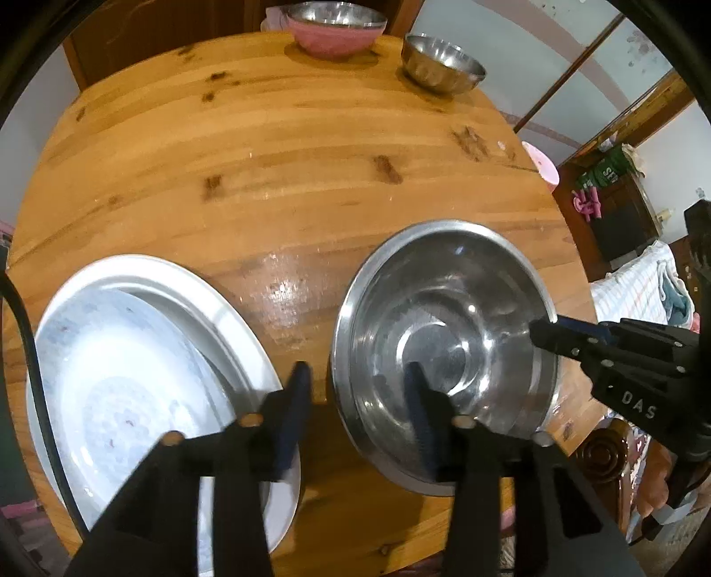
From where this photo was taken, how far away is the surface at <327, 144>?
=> 20.1 centimeters
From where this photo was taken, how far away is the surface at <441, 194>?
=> 21.4 centimeters
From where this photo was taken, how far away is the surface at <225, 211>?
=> 16.9 centimeters
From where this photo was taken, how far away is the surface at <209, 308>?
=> 13.4 centimeters
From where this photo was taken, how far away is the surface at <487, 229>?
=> 14.7 centimeters
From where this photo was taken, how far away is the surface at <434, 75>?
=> 22.0 centimeters
